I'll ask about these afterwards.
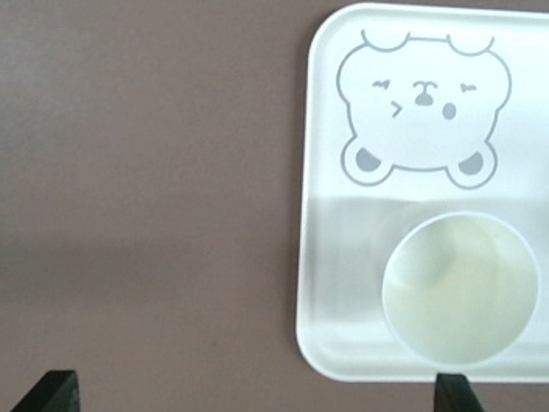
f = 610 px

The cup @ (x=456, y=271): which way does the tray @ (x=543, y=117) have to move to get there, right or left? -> Left.
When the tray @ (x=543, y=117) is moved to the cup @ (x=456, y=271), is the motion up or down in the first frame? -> Down.
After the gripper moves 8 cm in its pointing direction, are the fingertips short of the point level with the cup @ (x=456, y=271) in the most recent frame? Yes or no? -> Yes.
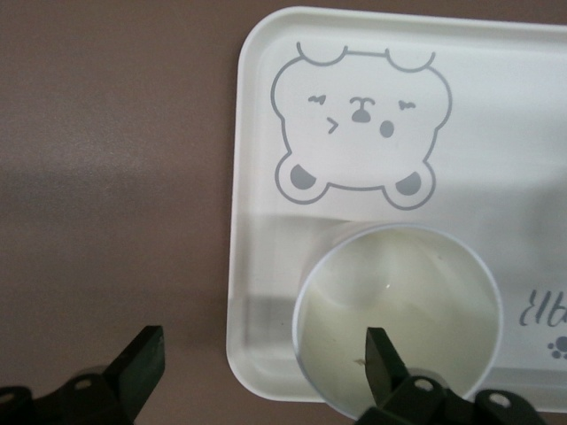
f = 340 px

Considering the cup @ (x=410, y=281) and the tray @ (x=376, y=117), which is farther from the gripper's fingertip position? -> The tray.
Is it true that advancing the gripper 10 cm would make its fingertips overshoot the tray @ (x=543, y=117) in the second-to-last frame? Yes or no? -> No.
